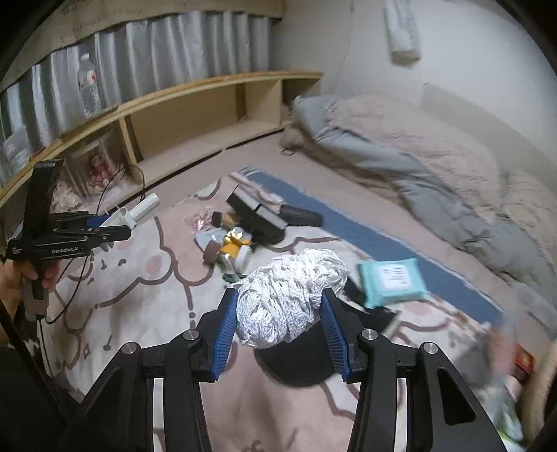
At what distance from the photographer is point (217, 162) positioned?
721 mm

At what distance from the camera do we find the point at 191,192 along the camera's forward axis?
59.3 centimetres

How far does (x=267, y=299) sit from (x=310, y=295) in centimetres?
2.2

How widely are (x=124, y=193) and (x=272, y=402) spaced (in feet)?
2.338

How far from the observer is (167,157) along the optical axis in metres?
0.728

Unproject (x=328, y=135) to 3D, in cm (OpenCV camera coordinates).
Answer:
(16.2, -35.6, 66.1)

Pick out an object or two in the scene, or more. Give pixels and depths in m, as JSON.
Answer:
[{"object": "brown tape roll", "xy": [211, 254], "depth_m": 0.412}, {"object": "teal wipes pack", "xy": [392, 282], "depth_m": 0.362}, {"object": "black box", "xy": [254, 216], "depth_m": 0.403}, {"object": "yellow toy", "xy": [235, 245], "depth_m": 0.430}]

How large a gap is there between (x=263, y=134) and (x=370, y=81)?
62.1cm

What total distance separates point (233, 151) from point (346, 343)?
84.4 centimetres

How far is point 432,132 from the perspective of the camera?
520 mm

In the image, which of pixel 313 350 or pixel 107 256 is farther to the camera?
pixel 107 256

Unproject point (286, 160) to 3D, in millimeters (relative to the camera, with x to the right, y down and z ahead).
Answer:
(21, -288, 754)

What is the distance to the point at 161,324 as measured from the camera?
0.324m

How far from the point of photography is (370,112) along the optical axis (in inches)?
23.66

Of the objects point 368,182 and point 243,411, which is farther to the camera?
point 368,182

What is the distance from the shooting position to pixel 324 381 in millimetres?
272

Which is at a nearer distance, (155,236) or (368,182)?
(155,236)

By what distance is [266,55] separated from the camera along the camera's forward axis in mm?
922
